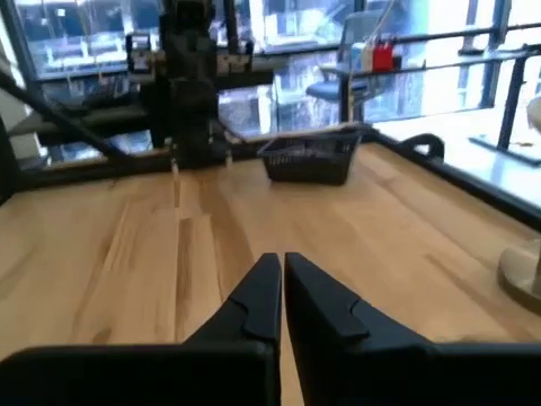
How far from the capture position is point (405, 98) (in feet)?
11.802

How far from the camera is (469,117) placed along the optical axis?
3612mm

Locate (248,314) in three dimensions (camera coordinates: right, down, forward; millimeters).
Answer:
(-4, 21, 68)

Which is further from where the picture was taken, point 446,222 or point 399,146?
point 399,146

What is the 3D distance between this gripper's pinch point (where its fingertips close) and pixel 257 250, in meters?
0.327

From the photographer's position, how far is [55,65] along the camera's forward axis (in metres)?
3.079

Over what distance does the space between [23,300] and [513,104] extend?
3690 millimetres

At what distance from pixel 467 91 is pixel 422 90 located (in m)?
0.457

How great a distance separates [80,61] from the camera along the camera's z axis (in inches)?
121.92

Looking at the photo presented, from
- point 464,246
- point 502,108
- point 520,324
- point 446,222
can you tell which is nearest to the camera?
point 520,324

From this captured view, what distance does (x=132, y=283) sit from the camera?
390 mm

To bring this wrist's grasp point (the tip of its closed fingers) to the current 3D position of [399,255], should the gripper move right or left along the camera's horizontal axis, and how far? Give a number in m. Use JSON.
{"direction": "right", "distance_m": 0.135}

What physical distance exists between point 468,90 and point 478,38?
0.490m

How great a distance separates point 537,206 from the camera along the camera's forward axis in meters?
0.448

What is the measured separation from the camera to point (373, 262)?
399 mm

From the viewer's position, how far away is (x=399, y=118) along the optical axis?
365.4 cm

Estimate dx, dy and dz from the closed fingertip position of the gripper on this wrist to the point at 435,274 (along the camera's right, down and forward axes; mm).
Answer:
(159, 53, 263)

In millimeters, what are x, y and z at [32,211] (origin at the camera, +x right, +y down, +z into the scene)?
(-396, 14, 585)

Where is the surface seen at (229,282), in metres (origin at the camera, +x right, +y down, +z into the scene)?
(-0.043, 0.083, 0.382)

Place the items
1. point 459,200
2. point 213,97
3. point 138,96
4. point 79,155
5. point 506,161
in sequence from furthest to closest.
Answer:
point 506,161
point 138,96
point 79,155
point 213,97
point 459,200

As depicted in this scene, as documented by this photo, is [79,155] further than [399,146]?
Yes

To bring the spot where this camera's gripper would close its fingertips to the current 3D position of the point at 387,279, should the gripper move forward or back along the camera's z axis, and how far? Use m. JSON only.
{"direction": "forward", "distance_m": 0.260}

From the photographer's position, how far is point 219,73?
1.826 feet

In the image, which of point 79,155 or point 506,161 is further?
point 506,161

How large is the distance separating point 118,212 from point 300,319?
535mm

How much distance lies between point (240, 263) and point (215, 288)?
48 mm

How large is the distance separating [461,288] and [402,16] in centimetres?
375.5
